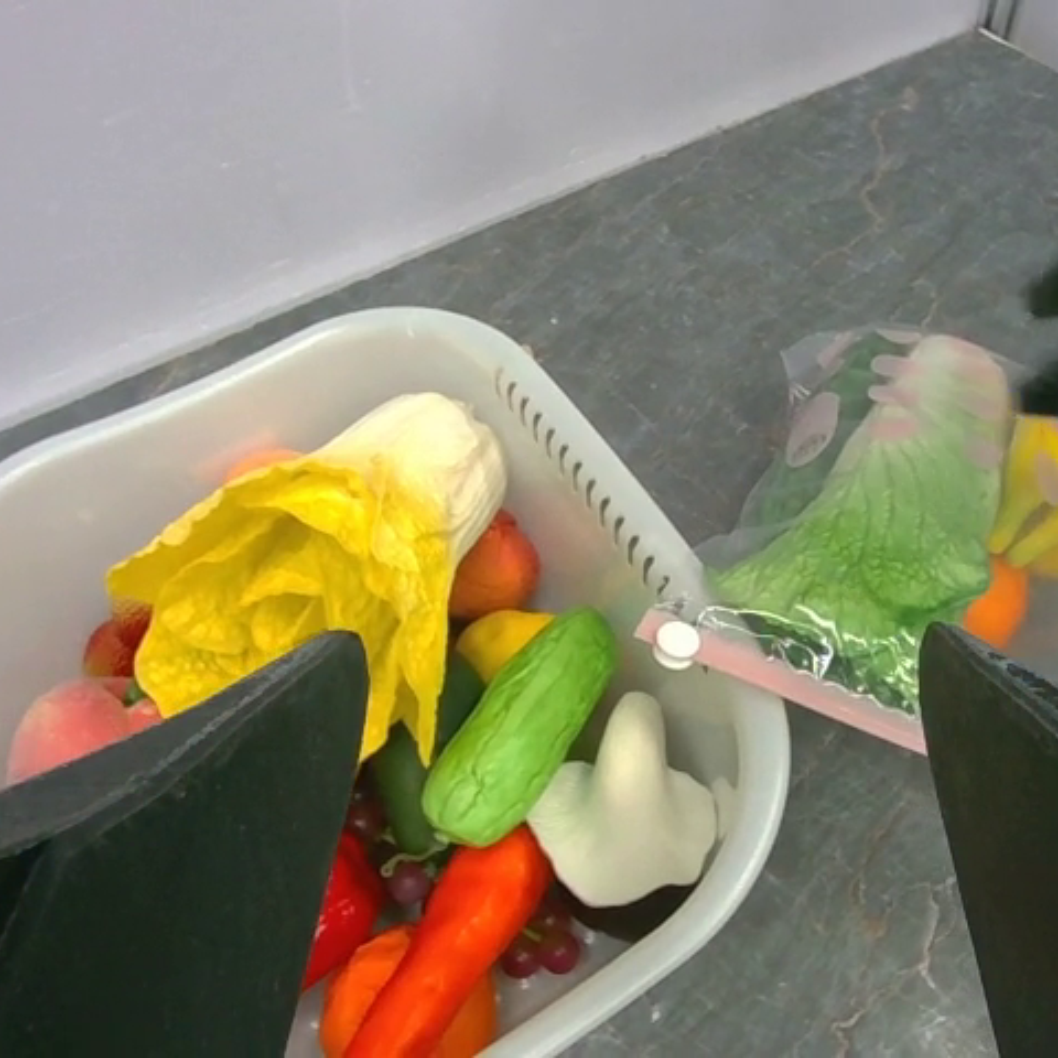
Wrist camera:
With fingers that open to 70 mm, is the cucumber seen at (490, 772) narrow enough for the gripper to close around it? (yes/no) yes
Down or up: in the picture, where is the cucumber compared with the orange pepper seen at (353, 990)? up
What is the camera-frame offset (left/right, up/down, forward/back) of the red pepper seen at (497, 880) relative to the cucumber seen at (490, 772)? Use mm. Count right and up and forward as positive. 2, -45, 5
